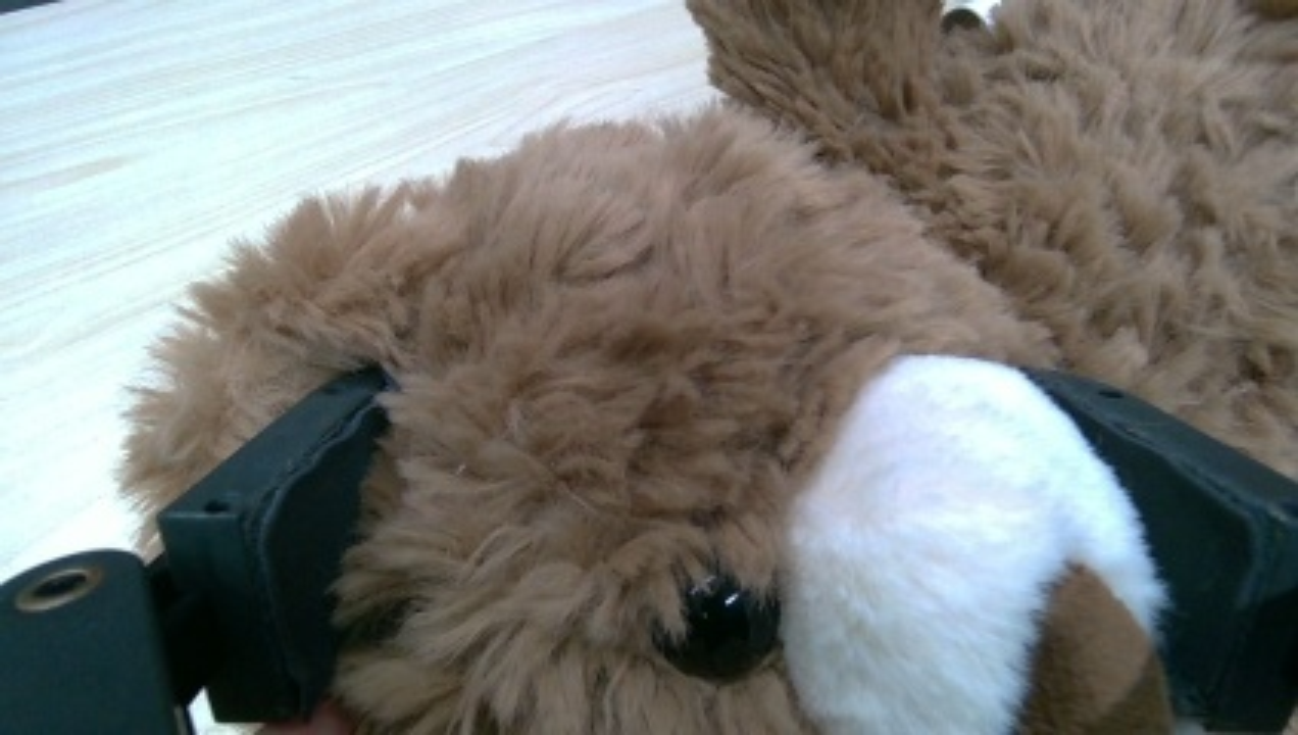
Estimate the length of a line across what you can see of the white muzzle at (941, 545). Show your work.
Actual size ≈ 3.8 cm
Edges: (788, 545), (1149, 545)
Apparent size = 1149 - 788 = 361 px
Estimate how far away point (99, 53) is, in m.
0.257
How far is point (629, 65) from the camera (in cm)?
26.7
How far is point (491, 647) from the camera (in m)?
0.070
